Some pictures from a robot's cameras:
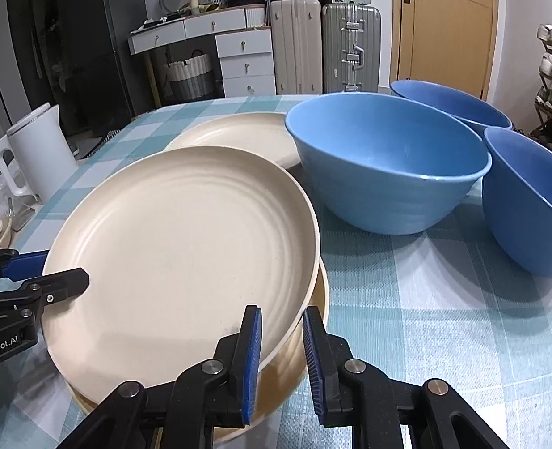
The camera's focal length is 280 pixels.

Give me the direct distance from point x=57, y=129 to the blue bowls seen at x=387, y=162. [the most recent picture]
Approximately 66.0 cm.
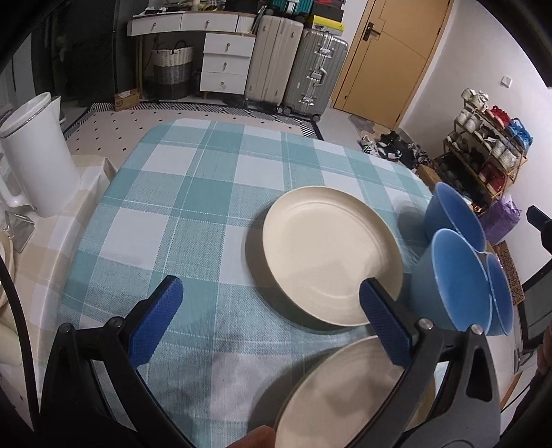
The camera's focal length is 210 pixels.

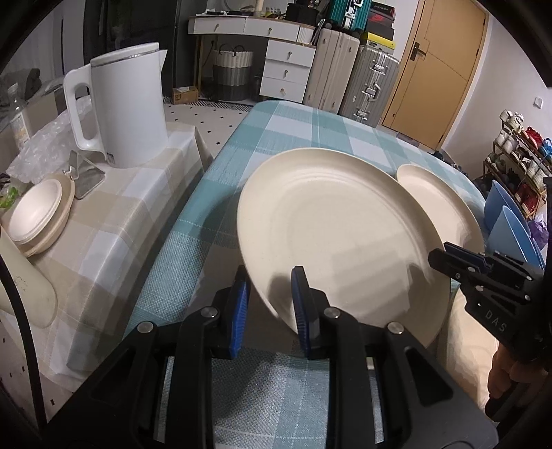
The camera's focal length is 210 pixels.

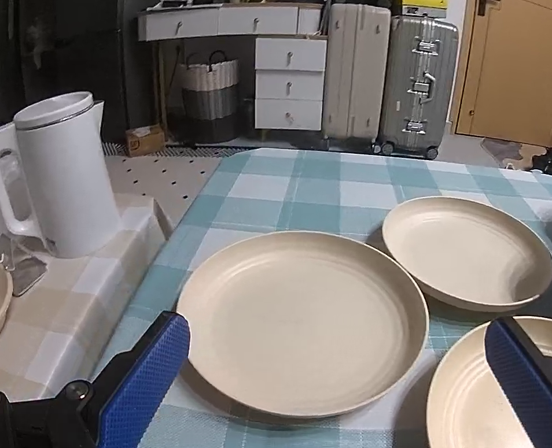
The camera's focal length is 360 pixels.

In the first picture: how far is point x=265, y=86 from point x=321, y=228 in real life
I'd say 182.6 cm.
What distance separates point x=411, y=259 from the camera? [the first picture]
Close to 21.8 cm.
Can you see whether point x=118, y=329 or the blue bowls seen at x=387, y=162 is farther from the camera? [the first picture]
The more distant is the blue bowls seen at x=387, y=162.
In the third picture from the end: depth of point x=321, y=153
47.4 cm, roughly.
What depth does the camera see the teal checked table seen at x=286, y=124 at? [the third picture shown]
Maybe 39.3 cm.
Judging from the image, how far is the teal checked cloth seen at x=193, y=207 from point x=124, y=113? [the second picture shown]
roughly 179.0 cm
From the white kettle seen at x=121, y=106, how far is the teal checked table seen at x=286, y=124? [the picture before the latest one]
I get 33.4 cm.
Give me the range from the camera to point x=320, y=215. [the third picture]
Estimated at 20.0 cm.
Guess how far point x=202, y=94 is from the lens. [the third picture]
About 182.8 cm from the camera.
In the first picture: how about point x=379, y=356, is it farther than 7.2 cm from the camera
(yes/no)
yes
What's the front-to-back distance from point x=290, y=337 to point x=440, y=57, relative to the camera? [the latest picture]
Point x=440, y=57 is 133.7 cm farther back.
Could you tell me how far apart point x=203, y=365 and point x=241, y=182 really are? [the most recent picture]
35.4 cm
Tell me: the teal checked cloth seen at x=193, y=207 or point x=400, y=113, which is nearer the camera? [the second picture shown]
Pretty sure it's the teal checked cloth seen at x=193, y=207.
